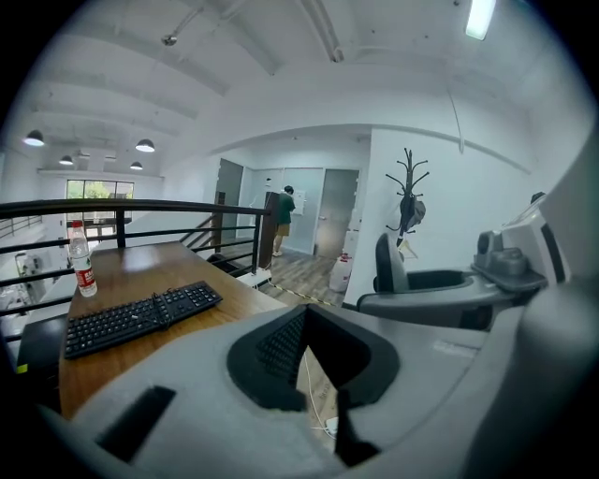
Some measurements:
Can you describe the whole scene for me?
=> This is a fisheye view of a bright, white-walled indoor space, seen from an upper level with black railings and hanging lamps beyond them. Grey and black robotic equipment fills the foreground beside a wooden desk. Further back, a person in a green top stands near some doors, and a dark coat rack is by the wall.
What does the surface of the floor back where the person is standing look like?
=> It has a wood-plank look in greyish-brown tones.
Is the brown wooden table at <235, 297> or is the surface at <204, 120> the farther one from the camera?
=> The surface at <204, 120>.
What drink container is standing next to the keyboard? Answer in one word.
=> Bottle
